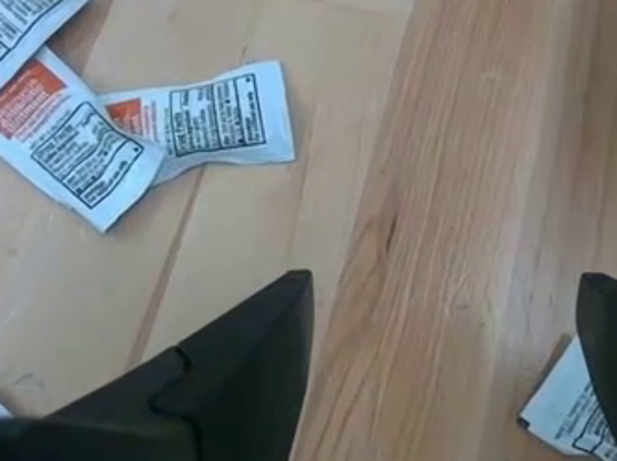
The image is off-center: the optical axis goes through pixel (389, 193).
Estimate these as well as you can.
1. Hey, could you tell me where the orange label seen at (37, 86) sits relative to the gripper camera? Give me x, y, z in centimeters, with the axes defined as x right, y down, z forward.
(-9.7, -2.9, 16.6)
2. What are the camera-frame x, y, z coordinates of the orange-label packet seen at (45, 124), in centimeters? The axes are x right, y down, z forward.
(-9.3, -1.8, 16.2)
